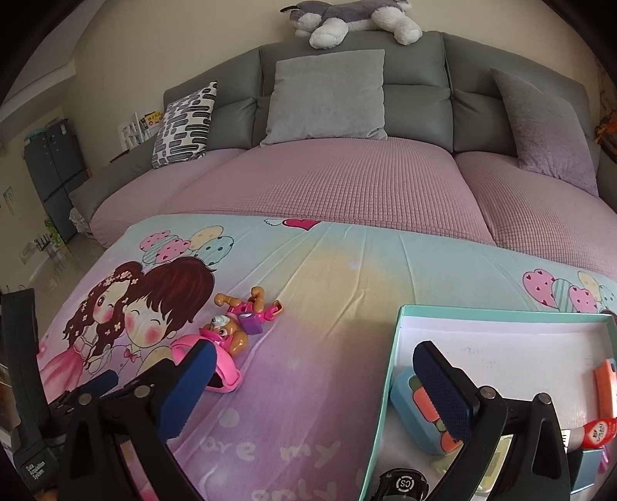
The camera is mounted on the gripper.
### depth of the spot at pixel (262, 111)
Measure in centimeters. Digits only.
80.8

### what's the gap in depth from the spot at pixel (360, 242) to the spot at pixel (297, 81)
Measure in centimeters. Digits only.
31.6

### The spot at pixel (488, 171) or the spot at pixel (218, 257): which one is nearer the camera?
spot at pixel (218, 257)

